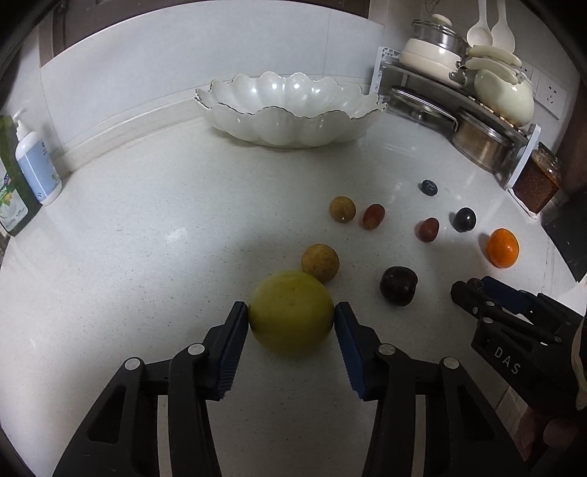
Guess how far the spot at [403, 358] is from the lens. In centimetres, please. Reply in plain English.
From the lens, the spot at [403, 358] is about 6.8 centimetres away.

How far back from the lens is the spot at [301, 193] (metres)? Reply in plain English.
The camera sees the spot at [301, 193] at a depth of 0.219 metres.

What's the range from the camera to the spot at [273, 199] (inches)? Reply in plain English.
Looking through the camera, the spot at [273, 199] is about 8.3 inches away.

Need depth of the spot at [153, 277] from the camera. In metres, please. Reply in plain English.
The camera sees the spot at [153, 277] at a depth of 0.153 metres.

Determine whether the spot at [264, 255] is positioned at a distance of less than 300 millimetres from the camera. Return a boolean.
True

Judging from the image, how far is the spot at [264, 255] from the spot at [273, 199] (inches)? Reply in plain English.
The straight-line distance between the spot at [264, 255] and the spot at [273, 199] is 2.6 inches.

